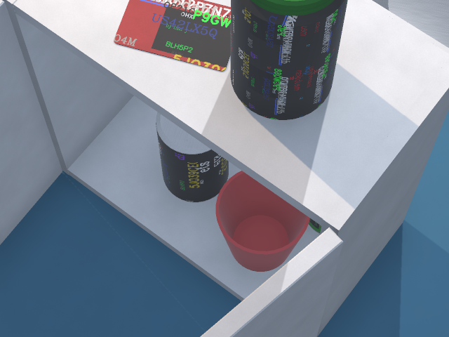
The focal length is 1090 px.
Which is closer: the card seen at (179, 30), the cup seen at (257, 223)? Format: JSON
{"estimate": "card"}
how far away is the cup seen at (257, 223) from pixel (107, 335)
In inches, please. A rough figure will do. Format: JSON
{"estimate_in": 7}
Which is closest to the camera between pixel (200, 31) and pixel (271, 203)? Format: JSON
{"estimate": "pixel (200, 31)"}
Guess how far pixel (178, 3) is from the lens. In inches, please. A rough figure will do. Format: JSON
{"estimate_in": 32}
Where along the depth axis is pixel (376, 149), counting from the camera in inches? A rough figure will do. Format: JSON
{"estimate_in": 30}
Give me the range from the camera to pixel (107, 335). In inches, please. A rough figure will do. Format: JSON
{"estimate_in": 41}
Which is nearest the camera out of pixel (48, 1) and pixel (203, 185)? Format: JSON
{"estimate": "pixel (48, 1)"}
Estimate, in the real 3D scene, the distance from the card seen at (179, 30) to pixel (178, 3). In inches, please. A rough figure will do. Format: JSON
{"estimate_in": 1}
